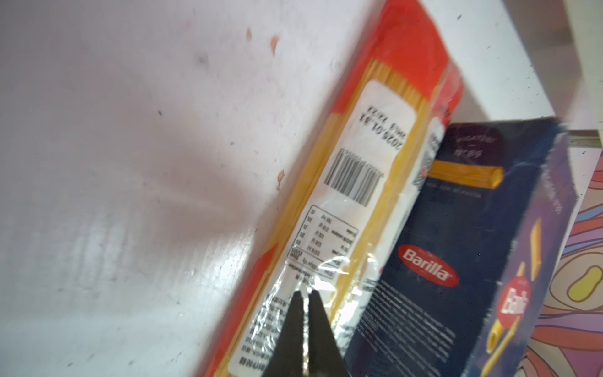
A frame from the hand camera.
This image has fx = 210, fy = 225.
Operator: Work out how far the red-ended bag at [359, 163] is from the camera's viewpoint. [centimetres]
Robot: 11.3
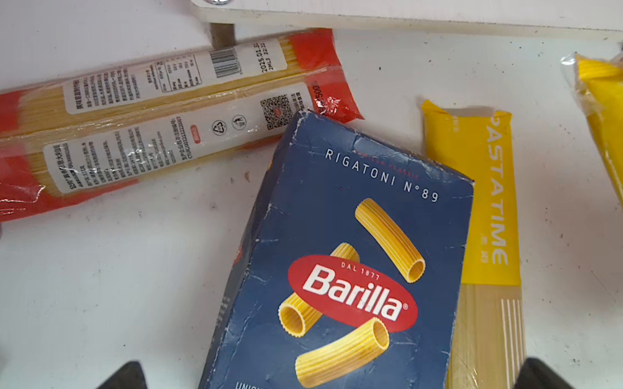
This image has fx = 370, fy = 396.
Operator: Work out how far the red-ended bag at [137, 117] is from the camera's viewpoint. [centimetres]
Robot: 27.4
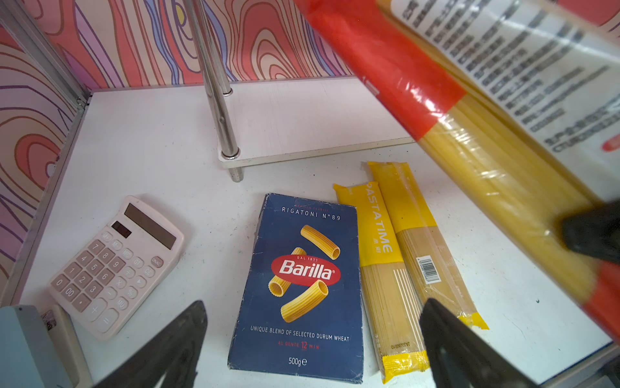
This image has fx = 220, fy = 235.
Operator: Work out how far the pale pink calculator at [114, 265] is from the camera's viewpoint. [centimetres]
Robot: 29.3
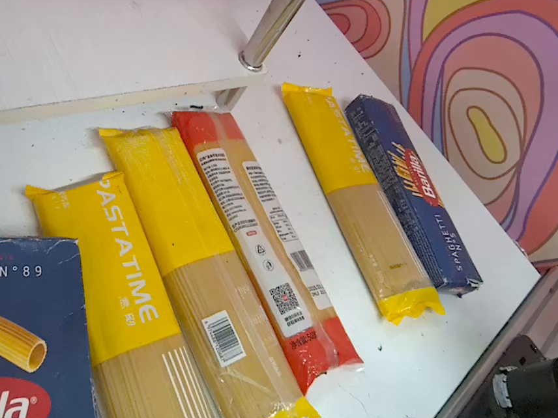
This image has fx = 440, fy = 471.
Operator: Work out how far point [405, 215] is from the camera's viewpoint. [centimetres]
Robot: 60.4
